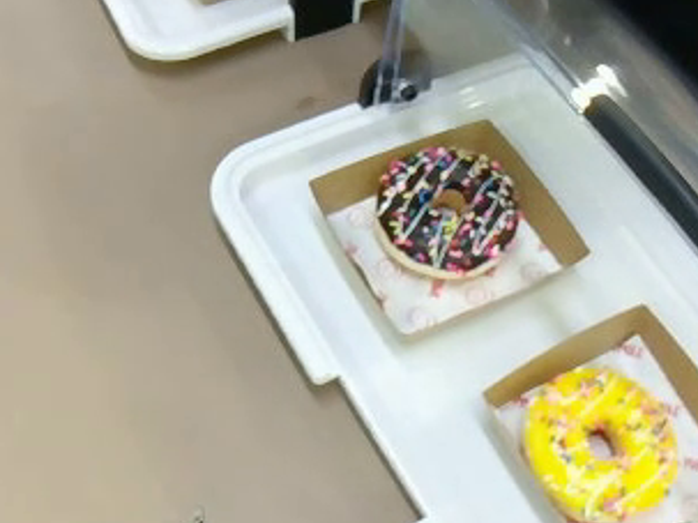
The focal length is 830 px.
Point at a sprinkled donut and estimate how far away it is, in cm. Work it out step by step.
Pixel: (448, 201)
Opposite edges: (376, 213), (519, 213)
Size in the image = 519 - 376 = 143 px
Physical size: about 9.1 cm
Distance = focal length * physical size / size in the image = 830 * 9.1 / 143 = 52.8 cm
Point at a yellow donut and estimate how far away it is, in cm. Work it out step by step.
Pixel: (586, 404)
Opposite edges: (567, 374), (636, 512)
Size in the image = sqrt((636 - 567)^2 + (512 - 374)^2) = 154 px
Physical size: about 8.9 cm
Distance = focal length * physical size / size in the image = 830 * 8.9 / 154 = 48.0 cm
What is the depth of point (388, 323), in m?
0.509
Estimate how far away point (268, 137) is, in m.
0.553
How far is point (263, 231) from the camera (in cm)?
53.3
